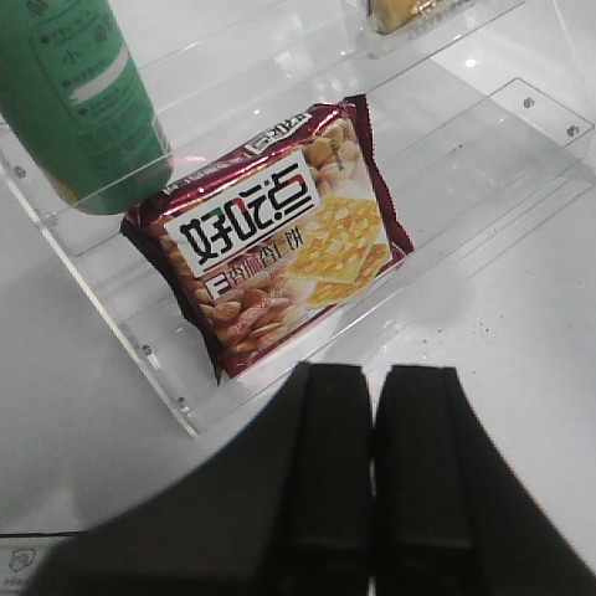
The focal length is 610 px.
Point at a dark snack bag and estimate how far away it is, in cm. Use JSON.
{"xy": [278, 235], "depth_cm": 33.2}
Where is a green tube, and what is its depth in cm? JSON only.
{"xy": [57, 68], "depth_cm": 26.0}
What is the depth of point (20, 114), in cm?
27.6
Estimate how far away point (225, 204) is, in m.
0.307
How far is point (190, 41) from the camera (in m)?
0.599
